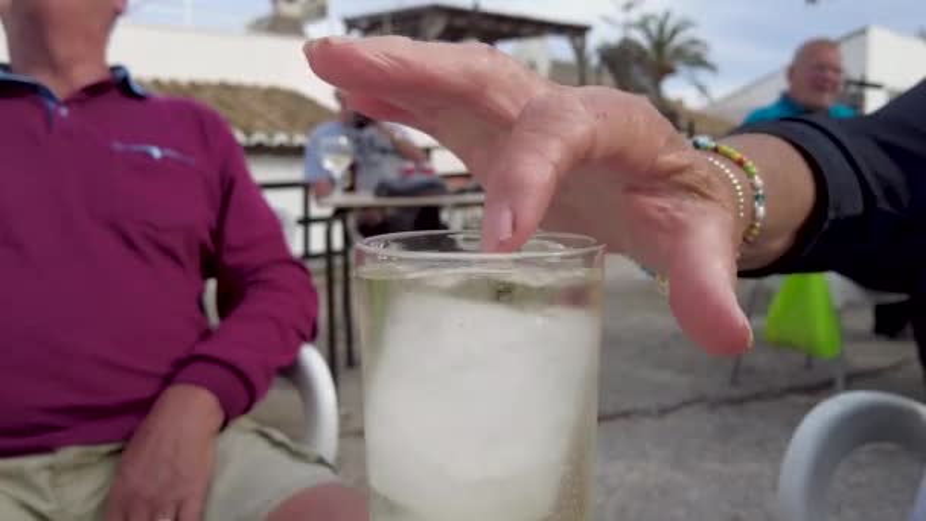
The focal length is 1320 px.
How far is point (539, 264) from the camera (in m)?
0.411
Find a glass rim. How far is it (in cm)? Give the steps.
Pixel: (480, 255)
Edge pixels: (355, 246), (602, 249)
Apparent size = √((602 - 355)² + (249 - 246)²) = 247 px
Actual size ≈ 8.0 cm
Depth = focal length × actual size / apparent size = 1320 × 8.0 / 247 = 42.8 cm
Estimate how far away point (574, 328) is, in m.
0.419
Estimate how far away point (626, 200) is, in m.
0.449
